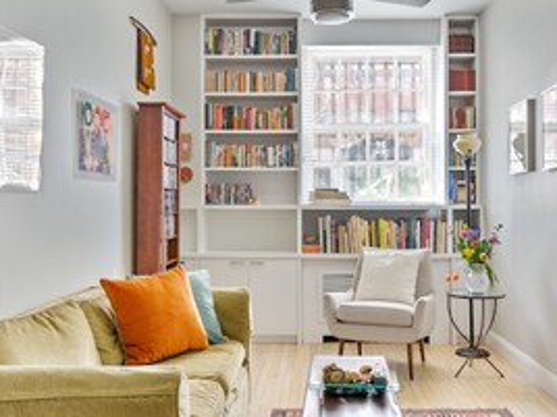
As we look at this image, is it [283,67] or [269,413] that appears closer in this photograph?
[269,413]

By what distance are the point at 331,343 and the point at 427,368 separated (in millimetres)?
1117

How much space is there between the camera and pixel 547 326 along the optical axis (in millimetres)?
4495

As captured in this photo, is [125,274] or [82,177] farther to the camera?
[125,274]

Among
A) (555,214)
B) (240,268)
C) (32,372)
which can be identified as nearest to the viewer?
(32,372)

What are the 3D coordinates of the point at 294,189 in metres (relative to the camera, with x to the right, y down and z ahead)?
(0.14, -0.17, 6.42)

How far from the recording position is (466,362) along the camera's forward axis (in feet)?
17.1

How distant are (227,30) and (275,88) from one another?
0.67m

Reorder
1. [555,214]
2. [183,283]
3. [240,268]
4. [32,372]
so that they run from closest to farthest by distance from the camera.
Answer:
[32,372] < [183,283] < [555,214] < [240,268]

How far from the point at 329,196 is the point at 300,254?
23.2 inches

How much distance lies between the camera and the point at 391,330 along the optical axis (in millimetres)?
4891

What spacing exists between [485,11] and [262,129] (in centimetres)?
219

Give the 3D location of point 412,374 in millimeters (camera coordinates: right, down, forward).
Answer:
(920, 1137, 4828)

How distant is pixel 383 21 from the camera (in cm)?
636

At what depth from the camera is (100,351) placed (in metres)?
3.20

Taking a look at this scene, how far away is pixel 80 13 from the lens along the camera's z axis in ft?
12.8

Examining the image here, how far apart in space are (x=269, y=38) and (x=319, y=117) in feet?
2.73

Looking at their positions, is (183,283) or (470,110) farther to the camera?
(470,110)

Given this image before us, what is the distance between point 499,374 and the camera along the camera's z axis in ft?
16.0

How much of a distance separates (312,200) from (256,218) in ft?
1.84

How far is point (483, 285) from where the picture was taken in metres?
5.09

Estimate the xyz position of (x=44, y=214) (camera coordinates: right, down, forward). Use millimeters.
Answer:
(-1123, 29, 3423)

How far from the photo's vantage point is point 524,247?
5.03 m
